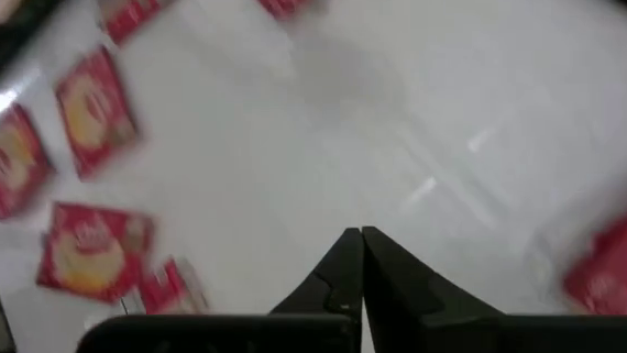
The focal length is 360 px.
The range offset of the point at (448, 175) beyond the point at (539, 286) is 4.2 cm.
The point at (459, 94) is at a depth of 31.2 cm.
The point at (286, 7) lies at roughly 39.3 cm from the camera.
Along the camera's viewing axis, the point at (231, 96) is 40.8 cm out.
The point at (105, 80) sits 47.2 cm from the camera.
Seen from the camera, the point at (200, 189) lies at a depth of 39.7 cm.
